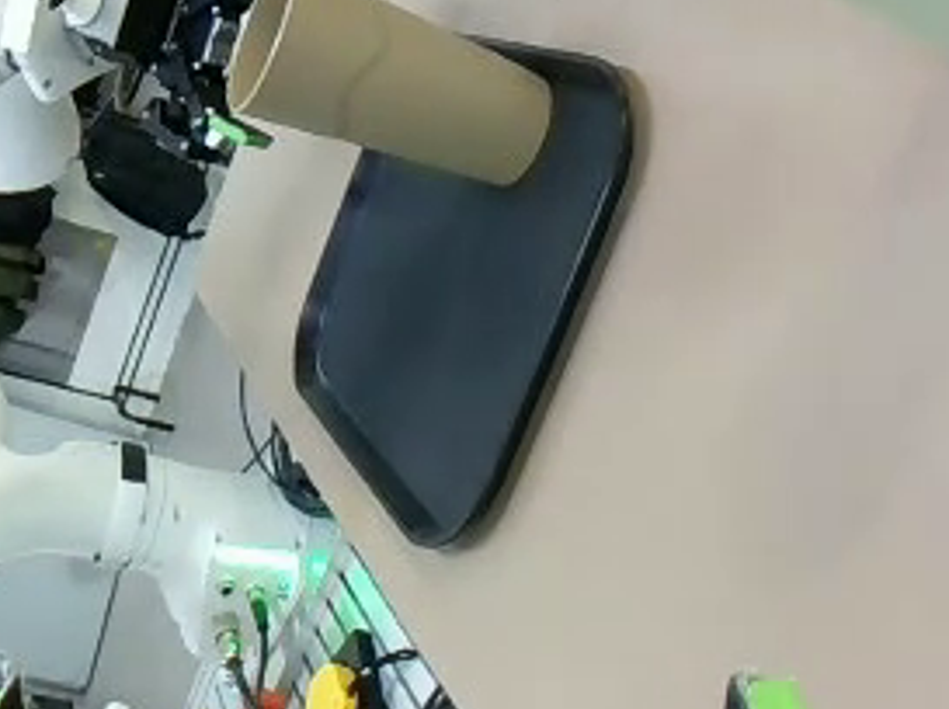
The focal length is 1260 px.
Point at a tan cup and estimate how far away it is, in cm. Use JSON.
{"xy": [328, 60], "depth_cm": 60.3}
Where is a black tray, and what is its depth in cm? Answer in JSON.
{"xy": [453, 283], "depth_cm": 71.5}
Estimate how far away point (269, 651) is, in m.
1.10
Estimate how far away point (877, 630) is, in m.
0.37
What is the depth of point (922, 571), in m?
0.36
